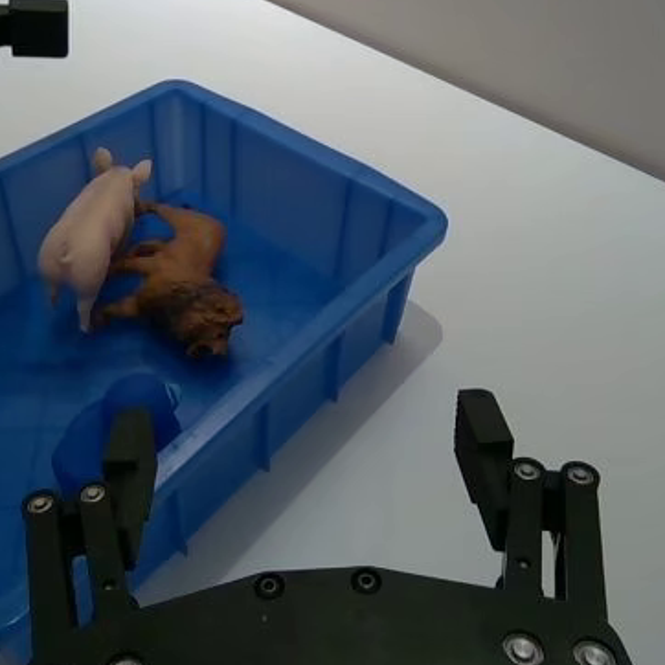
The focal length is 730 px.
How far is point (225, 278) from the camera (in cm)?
38.0
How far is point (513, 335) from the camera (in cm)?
36.9
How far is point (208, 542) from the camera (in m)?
0.275
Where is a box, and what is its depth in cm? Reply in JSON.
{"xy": [304, 173], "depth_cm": 36.3}
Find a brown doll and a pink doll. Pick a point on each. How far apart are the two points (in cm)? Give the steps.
Brown doll: pixel (180, 281), depth ≈ 34.2 cm
Pink doll: pixel (90, 239), depth ≈ 31.5 cm
Gap across the image ≈ 4.1 cm
Depth gap = 34.2 − 31.5 = 2.7 cm
Straight-line distance = √(gap across the image² + depth gap²) = √(4.1² + 2.7²) = 4.9 cm
